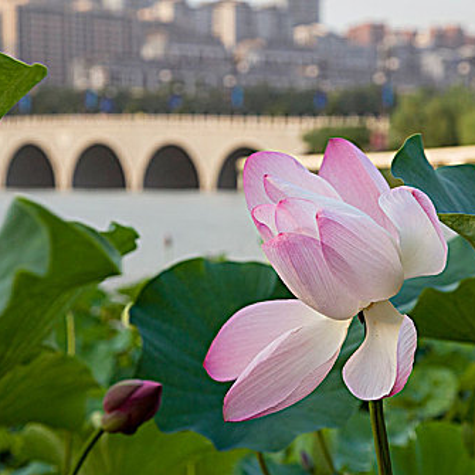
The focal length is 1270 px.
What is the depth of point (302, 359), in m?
1.511
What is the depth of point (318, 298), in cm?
150.5
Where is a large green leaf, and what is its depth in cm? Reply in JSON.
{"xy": [187, 343], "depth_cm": 163.3}
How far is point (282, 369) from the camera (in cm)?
150.9
